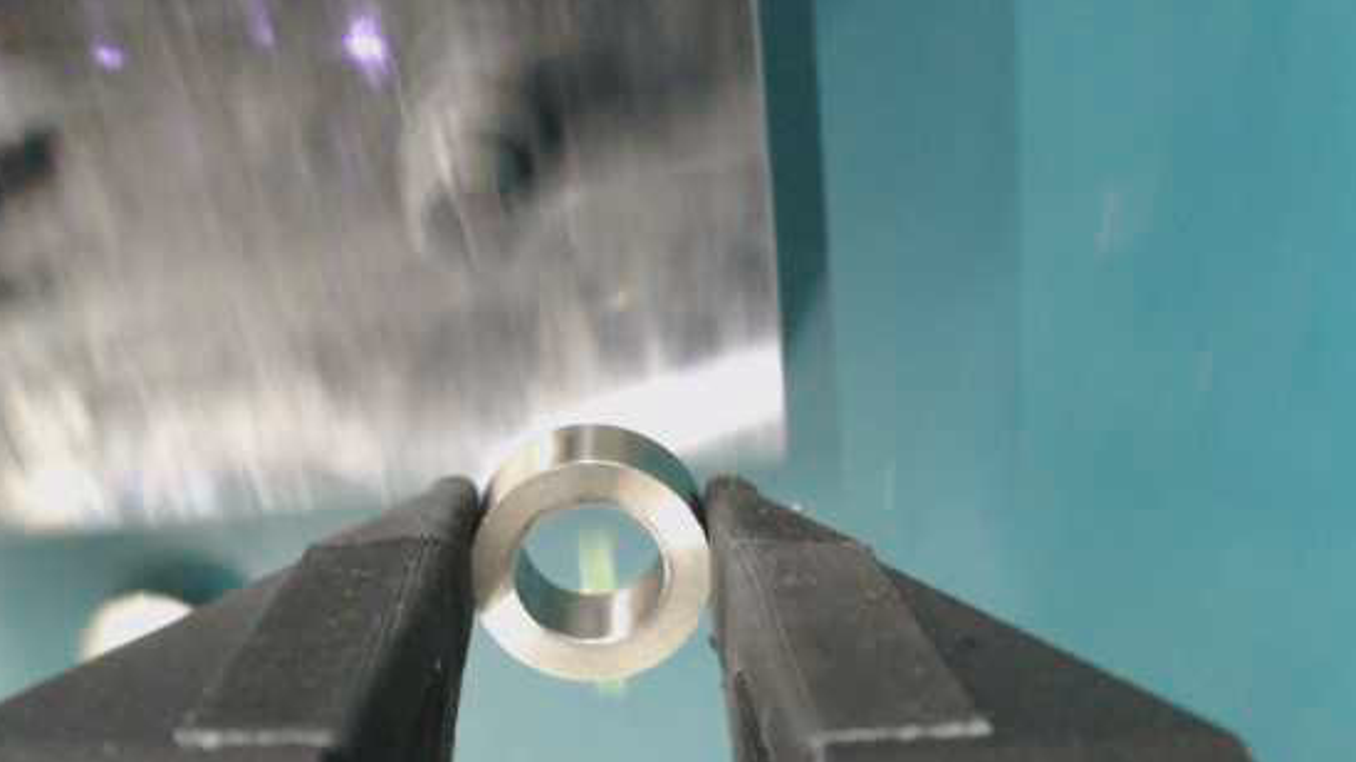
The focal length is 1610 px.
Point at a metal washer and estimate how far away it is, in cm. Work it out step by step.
Position in the image: (577, 637)
Edges: (591, 426), (591, 681)
Span in pixels = 681 − 426 = 255 px
Physical span ≈ 2.6 cm
Distance from the camera = focal length × physical span / span in pixels = 1610 × 2.6 / 255 = 16.4 cm
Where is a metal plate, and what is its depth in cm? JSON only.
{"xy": [285, 191], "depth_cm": 21.5}
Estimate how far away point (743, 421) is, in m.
0.227
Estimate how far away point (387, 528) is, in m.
0.134
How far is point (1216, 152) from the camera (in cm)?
23.7
